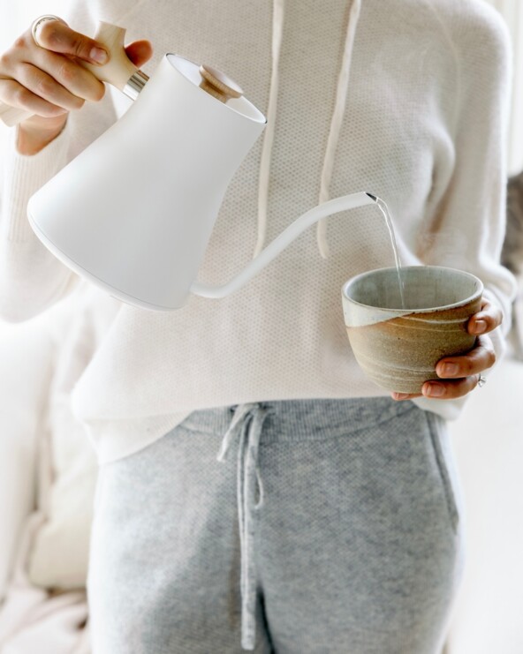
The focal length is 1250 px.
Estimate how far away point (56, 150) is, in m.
1.055
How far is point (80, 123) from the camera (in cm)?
111.0
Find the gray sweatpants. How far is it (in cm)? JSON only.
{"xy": [279, 533], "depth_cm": 114.2}
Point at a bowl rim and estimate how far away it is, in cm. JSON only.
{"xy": [414, 311], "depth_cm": 93.2}
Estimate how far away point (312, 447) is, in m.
1.138
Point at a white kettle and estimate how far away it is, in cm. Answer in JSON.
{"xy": [160, 188], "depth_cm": 87.3}
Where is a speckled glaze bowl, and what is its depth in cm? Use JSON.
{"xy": [411, 326], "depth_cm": 93.8}
